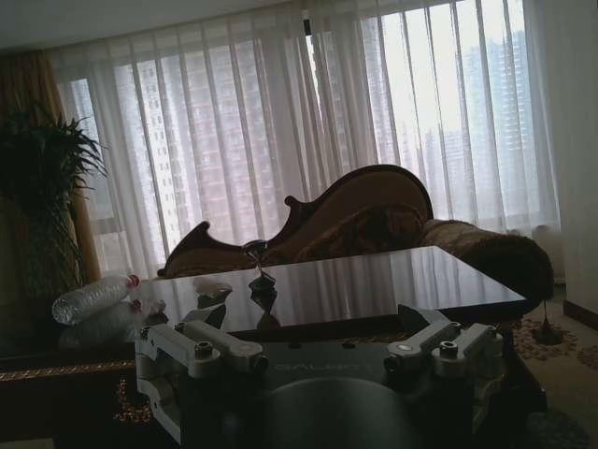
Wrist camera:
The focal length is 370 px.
Q: In the actual world, point <145, 193> is how far from point <119, 82>?
A: Straight line: 0.88 meters.
Q: Give the depth of point <220, 63> relative to the camera.
A: It's 2.74 meters away.
Q: What's the range from the camera to point <177, 238>?
A: Close to 2.89 meters.
Q: Farther one, point <76, 262> or point <210, 162>?
A: I'd go with point <210, 162>.
